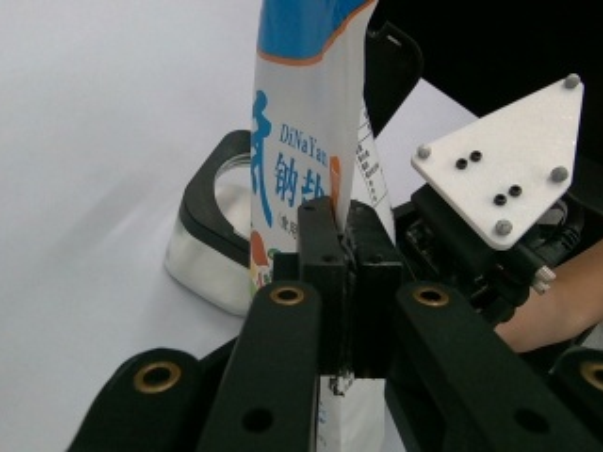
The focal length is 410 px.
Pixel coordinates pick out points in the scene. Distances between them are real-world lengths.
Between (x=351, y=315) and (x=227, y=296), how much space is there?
0.170 metres

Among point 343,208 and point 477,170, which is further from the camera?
point 477,170

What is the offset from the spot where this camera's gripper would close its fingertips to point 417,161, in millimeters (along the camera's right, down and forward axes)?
(40, -29, 56)

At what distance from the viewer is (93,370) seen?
217mm

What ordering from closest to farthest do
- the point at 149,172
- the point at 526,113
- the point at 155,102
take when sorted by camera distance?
1. the point at 526,113
2. the point at 149,172
3. the point at 155,102

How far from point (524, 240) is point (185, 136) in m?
0.250

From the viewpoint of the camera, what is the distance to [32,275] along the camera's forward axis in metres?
0.228

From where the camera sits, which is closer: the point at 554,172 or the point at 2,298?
the point at 554,172

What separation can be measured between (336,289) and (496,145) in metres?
0.117

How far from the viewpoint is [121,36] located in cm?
34.6

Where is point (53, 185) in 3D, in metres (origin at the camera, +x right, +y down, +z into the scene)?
(-0.160, -0.026, 0.258)

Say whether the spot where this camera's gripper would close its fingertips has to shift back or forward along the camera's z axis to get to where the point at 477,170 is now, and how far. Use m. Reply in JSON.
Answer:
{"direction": "forward", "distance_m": 0.049}

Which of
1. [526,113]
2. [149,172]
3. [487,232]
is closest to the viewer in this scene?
[487,232]

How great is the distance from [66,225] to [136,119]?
0.102m

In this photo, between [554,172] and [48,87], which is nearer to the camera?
[554,172]

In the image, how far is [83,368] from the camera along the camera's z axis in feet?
0.709

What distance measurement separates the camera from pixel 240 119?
13.84 inches

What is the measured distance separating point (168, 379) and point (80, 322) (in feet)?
0.655

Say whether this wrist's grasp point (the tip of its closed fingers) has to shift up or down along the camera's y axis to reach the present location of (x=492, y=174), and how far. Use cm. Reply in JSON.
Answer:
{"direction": "up", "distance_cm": 2.2}

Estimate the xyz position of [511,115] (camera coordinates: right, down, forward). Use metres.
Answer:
(0.087, -0.046, 0.171)

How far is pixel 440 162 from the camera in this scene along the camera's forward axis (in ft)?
0.542

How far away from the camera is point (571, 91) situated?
6.78 inches

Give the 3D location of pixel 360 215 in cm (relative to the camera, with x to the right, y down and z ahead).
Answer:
(1.6, -0.3, 10.9)

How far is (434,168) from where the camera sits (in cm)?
16.5

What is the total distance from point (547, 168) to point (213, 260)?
161mm

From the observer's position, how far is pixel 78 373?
21.4 cm

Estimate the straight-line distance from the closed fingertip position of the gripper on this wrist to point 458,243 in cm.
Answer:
8.1
